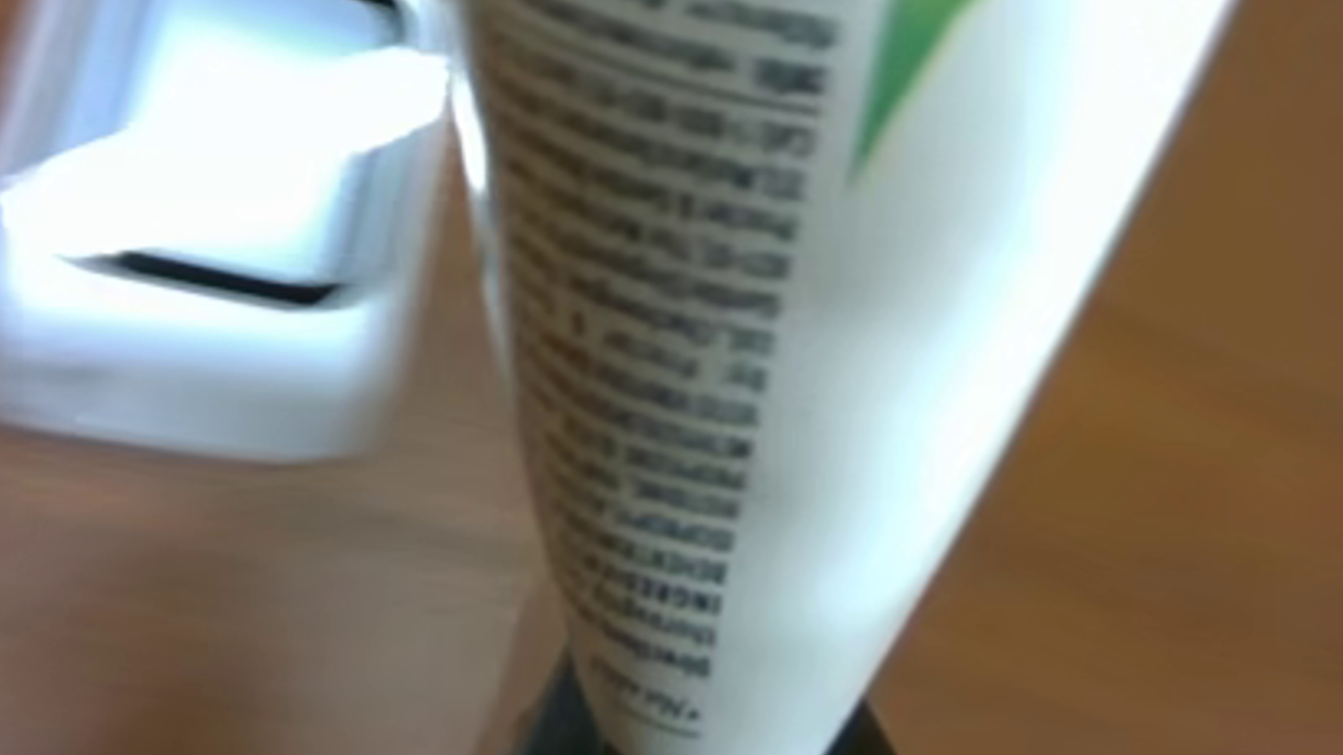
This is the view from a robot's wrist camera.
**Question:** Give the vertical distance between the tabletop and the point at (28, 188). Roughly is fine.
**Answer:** 7cm

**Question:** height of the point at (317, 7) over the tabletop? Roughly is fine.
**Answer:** 9cm

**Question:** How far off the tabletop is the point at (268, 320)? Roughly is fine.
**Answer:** 6cm

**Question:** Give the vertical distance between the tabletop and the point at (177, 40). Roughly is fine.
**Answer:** 8cm

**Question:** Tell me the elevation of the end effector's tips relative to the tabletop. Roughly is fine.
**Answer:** 23cm

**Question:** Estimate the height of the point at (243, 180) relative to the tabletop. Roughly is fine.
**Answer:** 7cm

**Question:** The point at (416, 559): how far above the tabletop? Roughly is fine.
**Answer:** 0cm

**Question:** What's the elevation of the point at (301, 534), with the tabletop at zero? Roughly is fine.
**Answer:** 0cm

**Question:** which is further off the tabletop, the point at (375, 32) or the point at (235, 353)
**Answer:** the point at (375, 32)

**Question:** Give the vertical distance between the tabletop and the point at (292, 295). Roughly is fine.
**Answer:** 6cm

